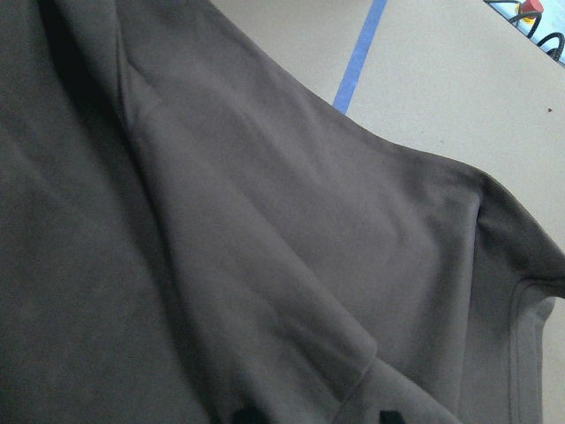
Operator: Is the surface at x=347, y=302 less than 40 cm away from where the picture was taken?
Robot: yep
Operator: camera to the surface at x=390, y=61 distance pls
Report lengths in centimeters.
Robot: 29.1 cm
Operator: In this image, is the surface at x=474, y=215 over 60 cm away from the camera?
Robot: nope
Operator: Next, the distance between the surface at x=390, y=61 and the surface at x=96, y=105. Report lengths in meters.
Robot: 0.204 m
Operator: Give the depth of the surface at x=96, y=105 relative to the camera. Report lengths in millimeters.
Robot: 175 mm
